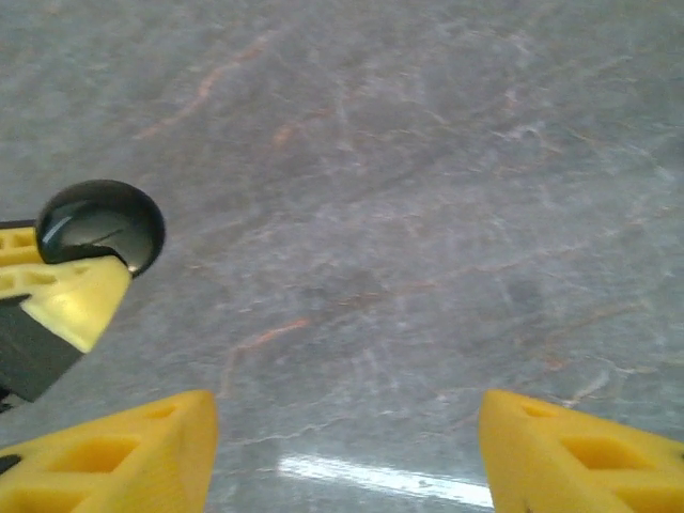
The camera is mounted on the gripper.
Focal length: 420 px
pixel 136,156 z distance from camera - 18 inches
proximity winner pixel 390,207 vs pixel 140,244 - pixel 140,244
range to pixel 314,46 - 15 inches
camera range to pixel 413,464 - 12 inches
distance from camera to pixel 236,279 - 15 inches
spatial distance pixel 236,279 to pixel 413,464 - 8 inches
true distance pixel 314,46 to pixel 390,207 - 7 inches
